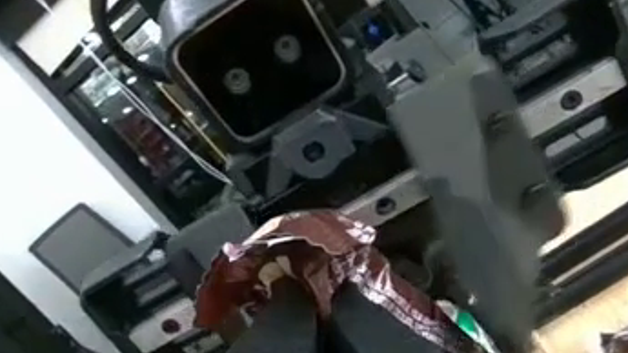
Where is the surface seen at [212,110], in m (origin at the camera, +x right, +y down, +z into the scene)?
(-0.034, -0.022, 0.191)

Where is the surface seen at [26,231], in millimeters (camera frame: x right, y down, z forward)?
(-1659, 318, 3246)

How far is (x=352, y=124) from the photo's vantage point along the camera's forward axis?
0.191 m

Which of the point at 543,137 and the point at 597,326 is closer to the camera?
the point at 543,137

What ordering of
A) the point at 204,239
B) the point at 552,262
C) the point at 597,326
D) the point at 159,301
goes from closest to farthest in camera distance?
the point at 204,239, the point at 159,301, the point at 597,326, the point at 552,262

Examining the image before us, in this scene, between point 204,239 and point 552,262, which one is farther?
point 552,262

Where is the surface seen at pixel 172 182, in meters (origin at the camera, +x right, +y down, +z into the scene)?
(-0.906, 0.041, 3.679)

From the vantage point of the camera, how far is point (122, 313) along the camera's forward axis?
0.198m

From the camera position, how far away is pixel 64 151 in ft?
11.075

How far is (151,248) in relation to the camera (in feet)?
0.633

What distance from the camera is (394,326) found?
83 mm

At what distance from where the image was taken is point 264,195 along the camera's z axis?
19.6 cm

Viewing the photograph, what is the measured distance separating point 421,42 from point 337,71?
43.02 inches

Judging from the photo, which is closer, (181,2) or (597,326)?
(181,2)

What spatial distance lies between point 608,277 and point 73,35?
3206 millimetres

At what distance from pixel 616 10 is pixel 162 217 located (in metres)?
3.577

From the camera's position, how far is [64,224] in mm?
3331

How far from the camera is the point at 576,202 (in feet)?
2.348

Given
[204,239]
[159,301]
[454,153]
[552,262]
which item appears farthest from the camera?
[552,262]

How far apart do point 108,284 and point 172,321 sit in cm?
2.5

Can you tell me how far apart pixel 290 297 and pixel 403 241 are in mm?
108

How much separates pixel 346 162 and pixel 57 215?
349.2 centimetres

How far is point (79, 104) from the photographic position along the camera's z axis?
3.494m
